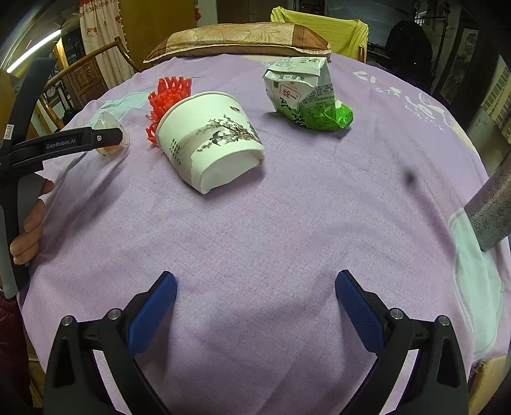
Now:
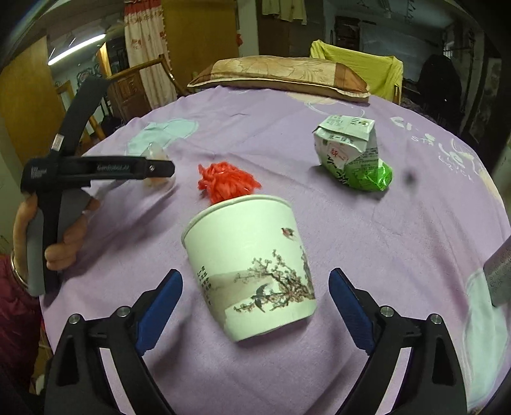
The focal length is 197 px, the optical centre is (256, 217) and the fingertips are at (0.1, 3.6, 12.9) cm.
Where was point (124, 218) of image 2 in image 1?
[84, 192]
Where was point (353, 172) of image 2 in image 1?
[309, 111]
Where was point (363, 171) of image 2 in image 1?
[319, 109]
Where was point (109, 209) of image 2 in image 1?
[69, 188]
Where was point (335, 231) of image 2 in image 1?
[293, 168]
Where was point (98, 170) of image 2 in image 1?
[47, 150]
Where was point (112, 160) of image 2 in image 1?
[58, 136]
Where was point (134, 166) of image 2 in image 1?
[81, 138]
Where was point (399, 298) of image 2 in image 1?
[375, 232]
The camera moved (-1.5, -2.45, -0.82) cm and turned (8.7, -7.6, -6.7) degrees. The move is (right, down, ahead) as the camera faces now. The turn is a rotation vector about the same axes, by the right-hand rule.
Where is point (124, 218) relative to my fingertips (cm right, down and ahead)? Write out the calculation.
In image 1: (84, 192)
Lens distortion: too large to triangulate
Estimated depth ≈ 19.1 cm
Right of the camera ≈ -15.3 cm
Down from the camera ≈ 0.1 cm
From the fingertips = (right, down, depth) − fingertips = (-15.3, 0.1, 19.1) − (0.1, 3.6, 12.9) = (-15.4, -3.5, 6.2) cm
Between the fingers? no
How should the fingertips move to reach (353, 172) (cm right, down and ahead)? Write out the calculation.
In image 1: (309, 111)
Lens distortion: too large to triangulate
Estimated depth ≈ 18.2 cm
Right of the camera ≈ 10.0 cm
Down from the camera ≈ -4.6 cm
From the fingertips = (right, down, depth) − fingertips = (10.0, -4.6, 18.2) − (0.1, 3.6, 12.9) = (9.9, -8.2, 5.3) cm
Between the fingers? no
